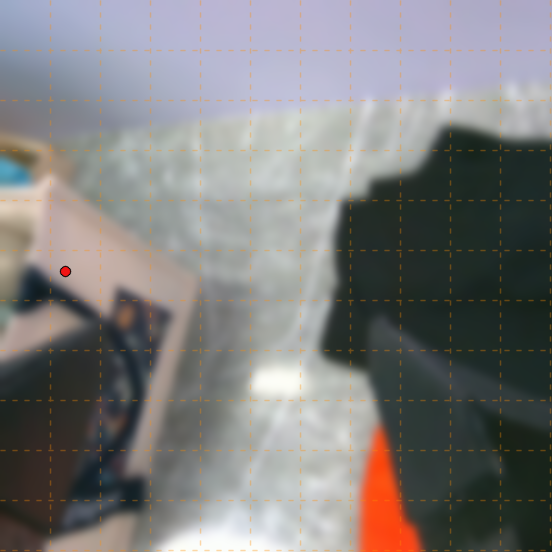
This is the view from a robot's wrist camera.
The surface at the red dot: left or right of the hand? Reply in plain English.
Aligning the TCP with the surface at the red dot requires a shift to the left.
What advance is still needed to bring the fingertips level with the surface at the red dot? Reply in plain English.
The fingertips would draw level with the surface at the red dot after a forward move of 5.4in.
